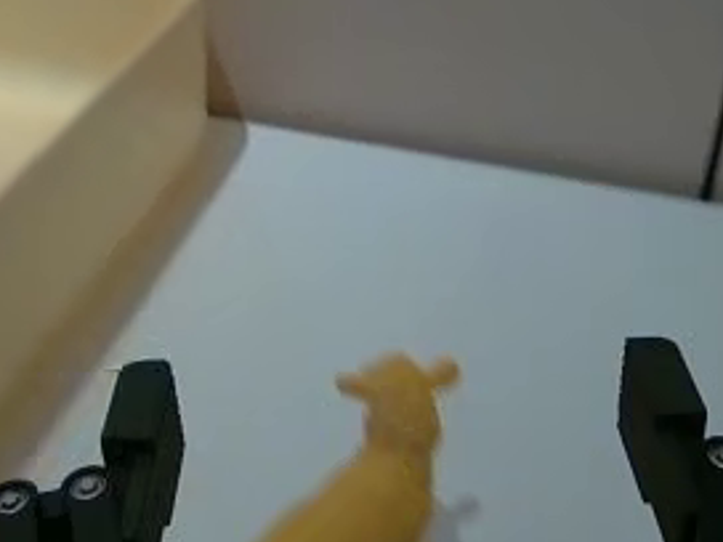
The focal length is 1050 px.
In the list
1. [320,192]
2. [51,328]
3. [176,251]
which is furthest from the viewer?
[320,192]

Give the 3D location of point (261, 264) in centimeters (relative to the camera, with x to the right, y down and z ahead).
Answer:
(-3.6, -0.3, 38.7)

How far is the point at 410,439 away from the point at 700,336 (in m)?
0.15

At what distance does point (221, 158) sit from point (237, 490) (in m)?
0.17

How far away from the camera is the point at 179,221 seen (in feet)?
1.33

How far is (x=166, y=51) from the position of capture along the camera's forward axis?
36.2 centimetres

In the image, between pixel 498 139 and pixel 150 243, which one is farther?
pixel 498 139

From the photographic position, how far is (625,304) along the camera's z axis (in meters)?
0.37

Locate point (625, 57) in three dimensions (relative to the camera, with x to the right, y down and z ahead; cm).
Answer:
(10.1, -8.1, 39.1)

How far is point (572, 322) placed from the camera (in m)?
0.37

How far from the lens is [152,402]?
0.548 feet

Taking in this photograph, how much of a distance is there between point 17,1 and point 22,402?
199mm

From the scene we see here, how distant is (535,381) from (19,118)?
0.25m

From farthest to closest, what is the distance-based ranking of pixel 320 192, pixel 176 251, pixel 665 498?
1. pixel 320 192
2. pixel 176 251
3. pixel 665 498

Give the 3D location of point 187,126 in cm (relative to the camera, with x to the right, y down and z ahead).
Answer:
(-6.8, -5.7, 41.0)

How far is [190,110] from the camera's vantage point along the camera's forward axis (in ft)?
1.34

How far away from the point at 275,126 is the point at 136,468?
32.0 cm

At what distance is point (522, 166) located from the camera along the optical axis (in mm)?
439

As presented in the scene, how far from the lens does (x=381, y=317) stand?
368 millimetres

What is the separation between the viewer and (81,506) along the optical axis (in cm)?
15.1

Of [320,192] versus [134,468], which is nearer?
[134,468]

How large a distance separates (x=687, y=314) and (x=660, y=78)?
92mm

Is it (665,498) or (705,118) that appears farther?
(705,118)
